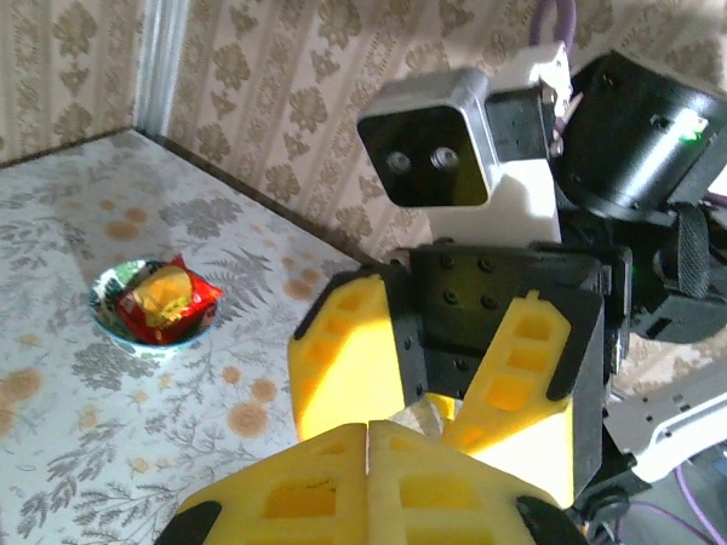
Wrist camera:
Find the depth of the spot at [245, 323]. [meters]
The depth is 0.567 m.
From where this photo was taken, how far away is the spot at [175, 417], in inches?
17.5 in from the camera.
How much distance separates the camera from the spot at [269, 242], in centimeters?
Maybe 70.4 cm.
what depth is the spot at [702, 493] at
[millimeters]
Somewhere near 648 mm.
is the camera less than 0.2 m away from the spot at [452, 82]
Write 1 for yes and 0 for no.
1
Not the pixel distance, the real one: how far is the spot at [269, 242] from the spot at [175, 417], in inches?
Just about 12.5 in.
